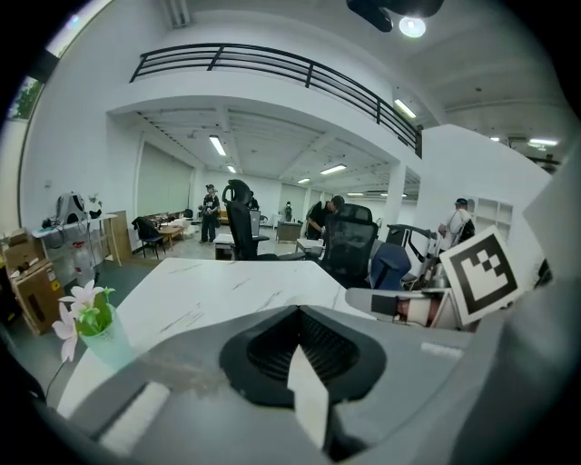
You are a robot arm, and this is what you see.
Depth reading at pixel (241,266)?
=> Looks like 0.52 m.
Pixel (342,180) is how far from the camera?
=> It's about 4.26 m away.
what's the real distance pixel (364,191) to pixel (211,148)
=> 5.00 m or so.
